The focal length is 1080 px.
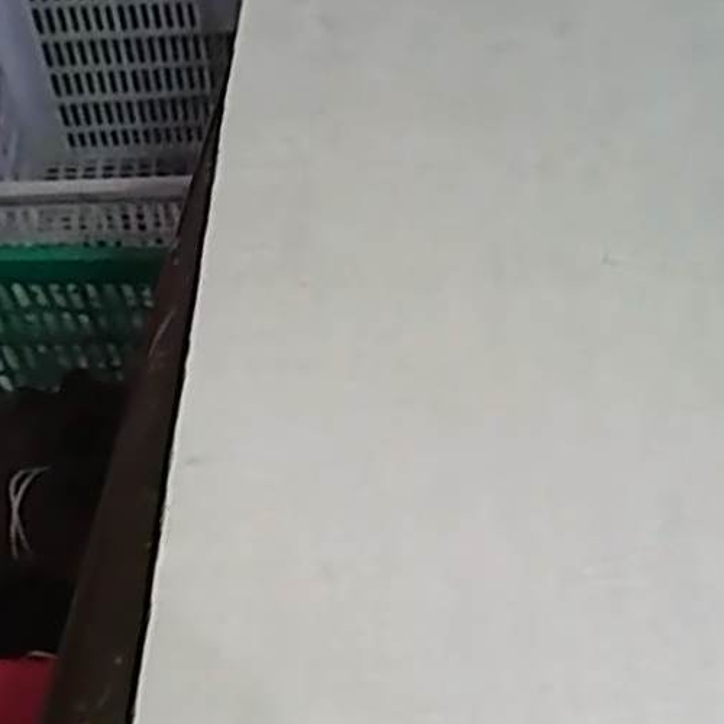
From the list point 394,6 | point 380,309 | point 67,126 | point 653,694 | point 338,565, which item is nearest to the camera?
point 653,694

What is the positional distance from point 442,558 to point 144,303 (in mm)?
791

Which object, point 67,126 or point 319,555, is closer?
point 319,555

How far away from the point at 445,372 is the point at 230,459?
0.068m

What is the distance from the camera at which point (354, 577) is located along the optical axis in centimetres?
27.5

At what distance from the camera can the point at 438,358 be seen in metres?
0.323

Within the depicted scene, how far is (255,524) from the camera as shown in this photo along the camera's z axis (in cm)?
28.6

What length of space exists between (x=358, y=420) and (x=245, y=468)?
0.114 feet

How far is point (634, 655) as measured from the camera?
25.8 cm

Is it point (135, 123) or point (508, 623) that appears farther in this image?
point (135, 123)

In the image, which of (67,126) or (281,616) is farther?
(67,126)

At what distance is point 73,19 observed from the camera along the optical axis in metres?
1.388

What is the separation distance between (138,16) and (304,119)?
1.083 metres

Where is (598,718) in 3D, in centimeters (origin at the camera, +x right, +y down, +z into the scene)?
(5.6, 8.5, 24.9)

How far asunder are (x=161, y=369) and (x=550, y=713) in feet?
0.486

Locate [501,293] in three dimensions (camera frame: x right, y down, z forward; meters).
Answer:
(0.044, -0.022, 0.340)

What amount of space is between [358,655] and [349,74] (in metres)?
0.233

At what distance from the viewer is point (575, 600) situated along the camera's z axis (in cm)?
26.9

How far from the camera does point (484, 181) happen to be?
0.368 m

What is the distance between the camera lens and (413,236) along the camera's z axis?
354 mm

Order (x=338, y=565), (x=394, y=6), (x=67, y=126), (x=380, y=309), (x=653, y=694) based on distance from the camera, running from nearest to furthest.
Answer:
(x=653, y=694)
(x=338, y=565)
(x=380, y=309)
(x=394, y=6)
(x=67, y=126)

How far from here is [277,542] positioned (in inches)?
11.10

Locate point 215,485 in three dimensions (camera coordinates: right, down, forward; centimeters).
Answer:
(-3.8, 3.3, 29.4)
